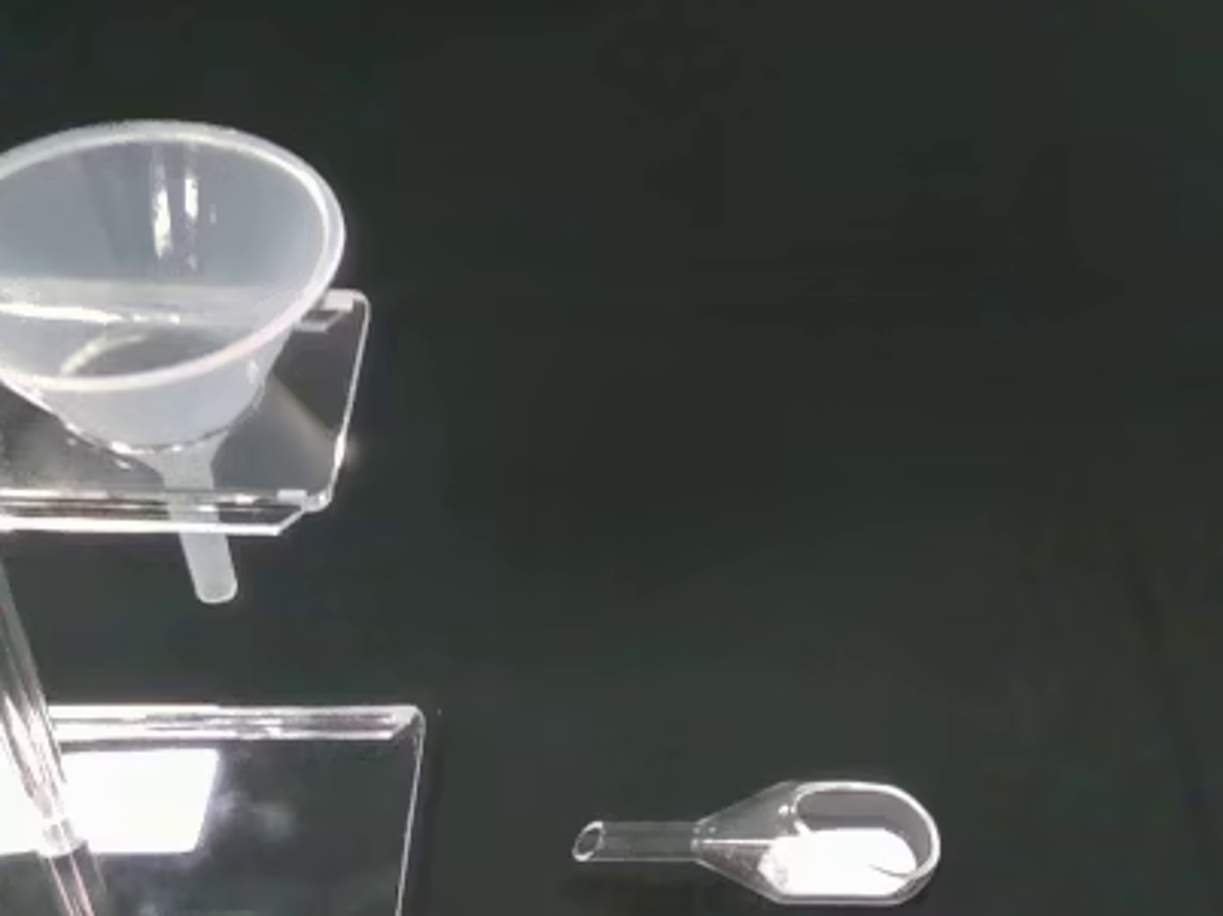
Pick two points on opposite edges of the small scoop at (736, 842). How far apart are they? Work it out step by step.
True size ~ 10.7 cm
Endpoints: (576, 842), (938, 842)
Apparent size = 938 - 576 = 362 px
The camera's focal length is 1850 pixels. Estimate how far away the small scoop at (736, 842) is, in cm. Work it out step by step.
Distance = focal length * true size / apparent size = 1850 * 10.7 / 362 = 54.7 cm
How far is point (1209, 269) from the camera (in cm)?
78.7
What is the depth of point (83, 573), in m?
0.620
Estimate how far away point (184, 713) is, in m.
0.578
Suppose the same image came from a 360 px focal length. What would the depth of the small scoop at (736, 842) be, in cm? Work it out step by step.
Distance = focal length * true size / apparent size = 360 * 10.7 / 362 = 10.6 cm
